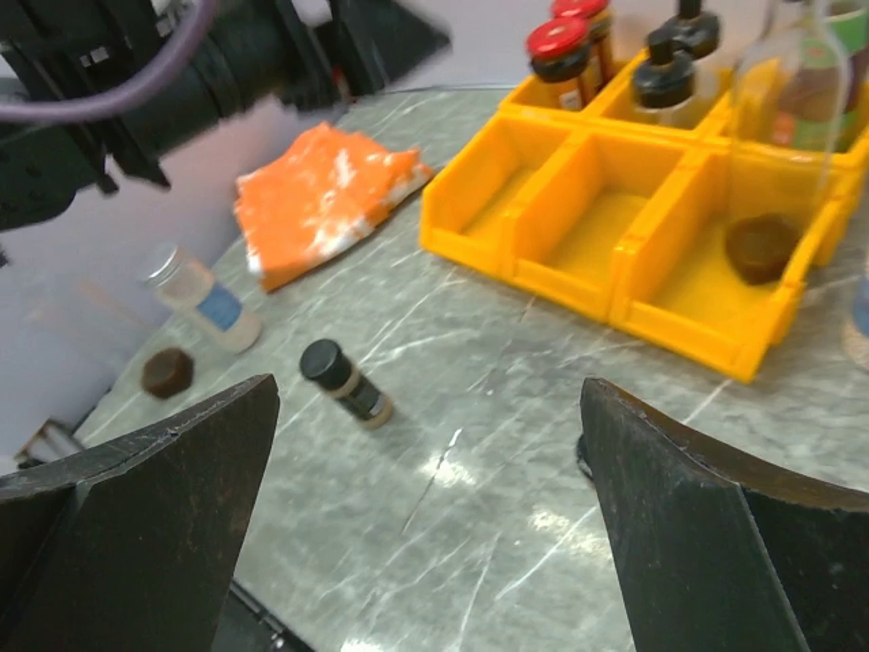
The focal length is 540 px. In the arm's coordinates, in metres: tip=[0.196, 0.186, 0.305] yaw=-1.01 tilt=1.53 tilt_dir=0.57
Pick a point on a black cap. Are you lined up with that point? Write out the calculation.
Black cap: at (323, 366)
Spot straight below the gripper: (602, 593)
Offset right in the image ≈ -0.182 m
Offset up in the image ≈ 0.167 m
Image right, in the arm's axes = (cos(yaw), sin(yaw)) = (cos(-1.01), sin(-1.01)) = (0.532, -0.847)
Image up, in the arm's axes = (-sin(yaw), cos(yaw)) = (0.847, 0.532)
Move = offset right × image right + offset up × image up = -0.182 × (0.532, -0.847) + 0.167 × (0.847, 0.532) = (0.045, 0.243) m
New position = tip + move = (0.196, 0.186) + (0.045, 0.243) = (0.241, 0.429) m
Length of the move = √(0.045² + 0.243²) = 0.247 m
Lined up (within 0.02 m)? 0.247 ≥ 0.02, so no
